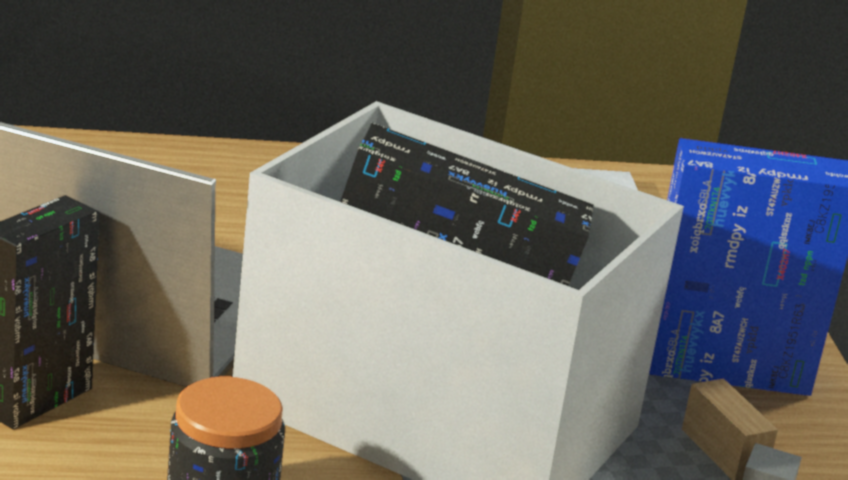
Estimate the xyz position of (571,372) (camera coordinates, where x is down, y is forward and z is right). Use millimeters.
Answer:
(101, 1388, 113)

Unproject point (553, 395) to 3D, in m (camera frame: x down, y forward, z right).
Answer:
(0.120, 1.397, 0.100)

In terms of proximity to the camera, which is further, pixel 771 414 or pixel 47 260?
pixel 771 414

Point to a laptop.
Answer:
[139,253]

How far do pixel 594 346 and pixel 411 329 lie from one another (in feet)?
0.479

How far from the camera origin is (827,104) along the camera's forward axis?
3.997 m

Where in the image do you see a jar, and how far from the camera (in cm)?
[226, 432], 135.2 cm

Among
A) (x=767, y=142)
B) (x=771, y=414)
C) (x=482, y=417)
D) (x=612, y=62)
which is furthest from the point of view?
(x=767, y=142)

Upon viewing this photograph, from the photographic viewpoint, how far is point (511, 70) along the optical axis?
3.058m

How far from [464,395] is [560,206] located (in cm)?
18.1

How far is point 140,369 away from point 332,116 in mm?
2062

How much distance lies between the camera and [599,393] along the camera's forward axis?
58.01 inches

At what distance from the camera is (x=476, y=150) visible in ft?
5.204

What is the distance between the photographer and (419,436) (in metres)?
1.478

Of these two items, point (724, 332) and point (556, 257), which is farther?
point (724, 332)

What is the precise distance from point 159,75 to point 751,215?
2266 mm

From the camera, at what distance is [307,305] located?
1.488 meters

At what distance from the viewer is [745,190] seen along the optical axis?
5.252 ft

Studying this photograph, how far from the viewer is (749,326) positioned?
1663 millimetres
